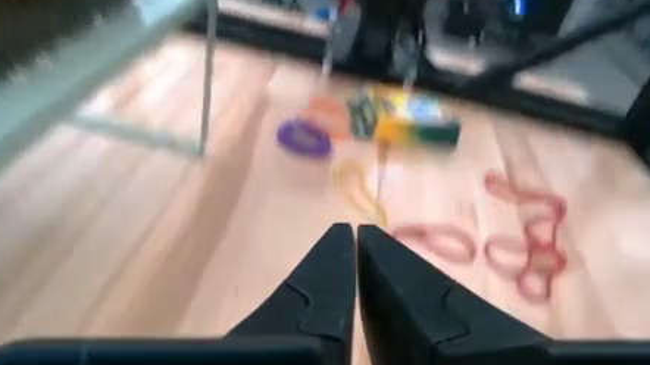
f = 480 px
What distance is there between the point at (411,34) and the point at (416,69) (inches)?
1.9 inches
Who's closer to the camera, the point at (584,161) or the point at (527,36)?
the point at (584,161)
How much distance separates the camera from the point at (525,19) (inches)?
137.0 inches
what is the distance from camera to the point at (397,80) minus the distance to the point at (409,299)
Give it in inches.
21.2 inches
What distance is the point at (411,34) from the camera at (inches)?
24.3 inches
How far into the scene is the point at (416,69), counting from the camera (inches)?
24.2 inches
